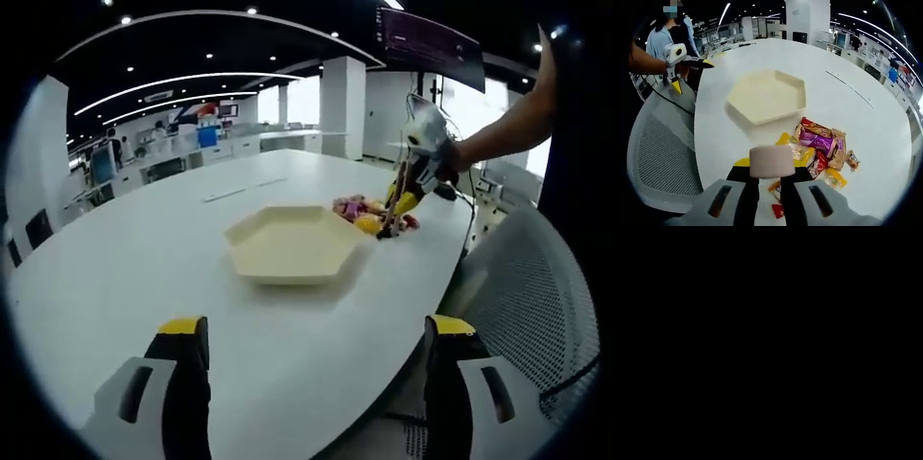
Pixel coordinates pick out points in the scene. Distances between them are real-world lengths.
<question>need distance point x=779, y=41 to point x=821, y=78</question>
<answer>109.0 cm.</answer>
<question>depth of point x=845, y=53 relative to point x=758, y=79, how much more</question>
<answer>108.1 cm.</answer>
<question>Give the depth of point x=818, y=37 relative to the camera.</question>
<answer>203.2 cm.</answer>
<question>Tell me: point x=779, y=41 or point x=712, y=38, which is nearer the camera?</question>
<answer>Point x=779, y=41.</answer>
<question>Camera distance of point x=851, y=87?</question>
<answer>31.7 cm.</answer>
<question>Please compute the straight-line distance between point x=851, y=87 and point x=758, y=79.</question>
<answer>39.1 cm.</answer>
<question>Need depth of point x=821, y=78 from the camera.</question>
<answer>35.0 cm.</answer>
